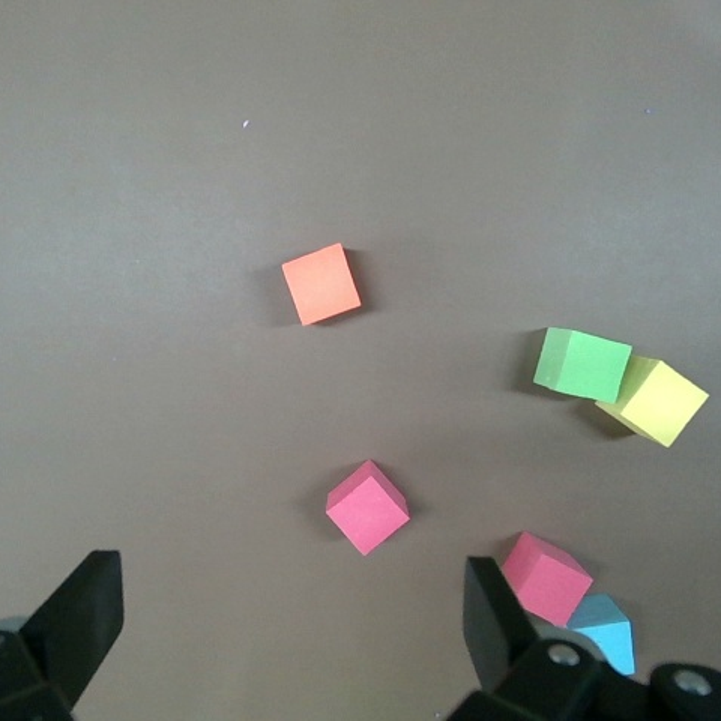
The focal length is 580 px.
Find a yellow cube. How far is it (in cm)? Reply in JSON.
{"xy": [658, 401], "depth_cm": 55.3}
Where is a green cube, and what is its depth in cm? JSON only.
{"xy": [582, 364], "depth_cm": 55.2}
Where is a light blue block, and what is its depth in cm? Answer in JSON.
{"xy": [598, 619], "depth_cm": 59.7}
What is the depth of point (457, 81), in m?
0.580
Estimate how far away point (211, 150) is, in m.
0.595
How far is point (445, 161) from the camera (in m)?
0.590
